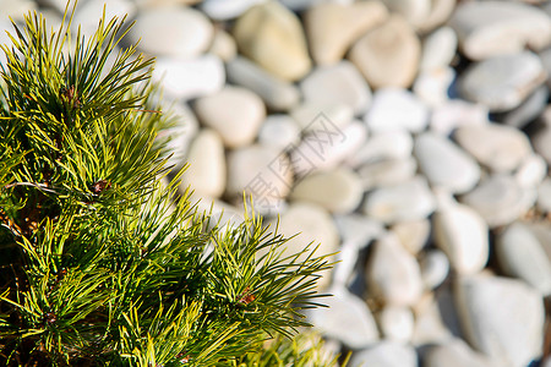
(1) How much does the smooth stone at (502, 81) measure along its longest side? A rough figure will do.
Solution: 3 inches.
(2) Guess how far the smooth stone at (502, 81) is from the lens. A rough figure will do.
Solution: 27 inches.
(3) More than 3 inches wide: is that true of the smooth stone at (502, 81)?
Solution: No.
